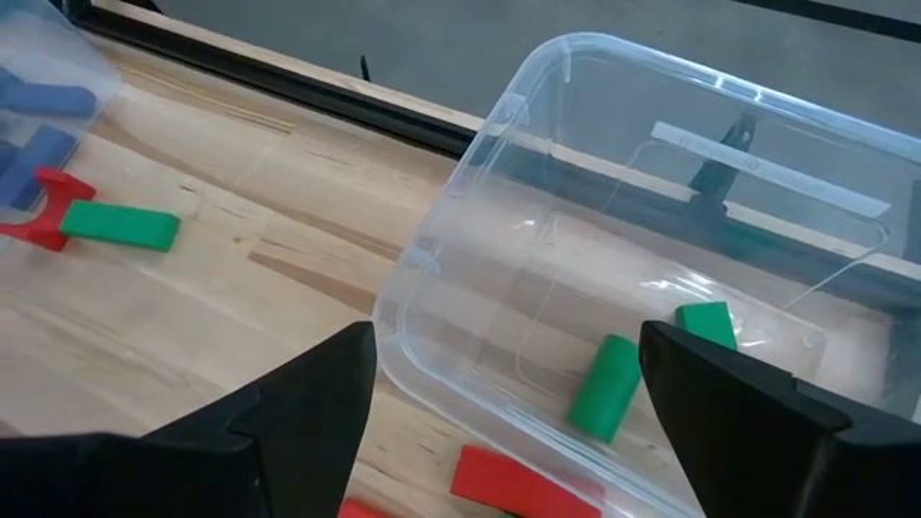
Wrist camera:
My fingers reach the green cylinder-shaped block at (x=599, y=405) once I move 7 centimeters to the right, 13 centimeters down and 15 centimeters forward.
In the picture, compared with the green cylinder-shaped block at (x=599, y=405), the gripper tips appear higher.
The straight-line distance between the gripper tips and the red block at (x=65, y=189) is 44 centimeters.
